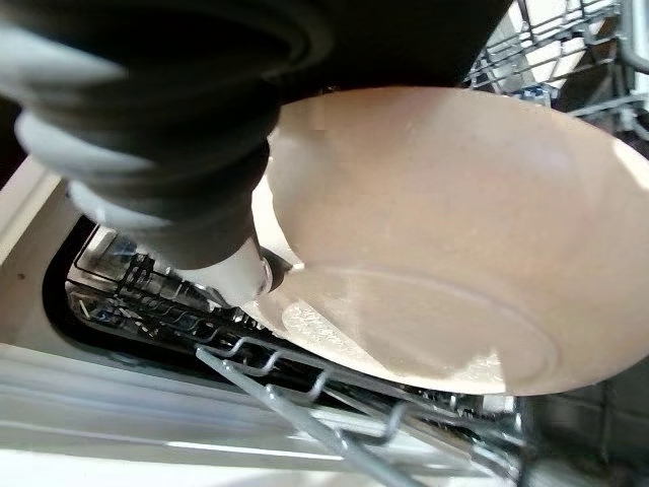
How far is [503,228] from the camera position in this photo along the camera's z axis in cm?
9.4

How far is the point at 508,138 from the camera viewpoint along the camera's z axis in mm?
77

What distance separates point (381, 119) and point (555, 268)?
0.071 meters

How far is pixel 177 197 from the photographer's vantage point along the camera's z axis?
6.4 centimetres

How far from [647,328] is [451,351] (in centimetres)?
7.1

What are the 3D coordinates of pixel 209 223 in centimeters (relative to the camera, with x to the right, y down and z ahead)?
(-2.3, -0.8, 7.4)

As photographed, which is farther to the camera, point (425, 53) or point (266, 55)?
point (425, 53)

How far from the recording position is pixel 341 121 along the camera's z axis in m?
0.082

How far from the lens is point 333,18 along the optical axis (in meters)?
0.059

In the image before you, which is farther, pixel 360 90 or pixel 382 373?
pixel 382 373

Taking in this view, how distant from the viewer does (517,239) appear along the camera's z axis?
95mm

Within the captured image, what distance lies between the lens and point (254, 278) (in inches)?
4.54

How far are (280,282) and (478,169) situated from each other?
0.087 meters

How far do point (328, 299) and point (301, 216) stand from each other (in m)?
0.050

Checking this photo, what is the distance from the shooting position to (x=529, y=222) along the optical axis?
91 millimetres

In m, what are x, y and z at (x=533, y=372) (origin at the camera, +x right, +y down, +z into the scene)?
(0.104, 0.053, 0.149)

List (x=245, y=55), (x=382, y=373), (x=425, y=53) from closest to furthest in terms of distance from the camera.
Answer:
(x=245, y=55), (x=425, y=53), (x=382, y=373)
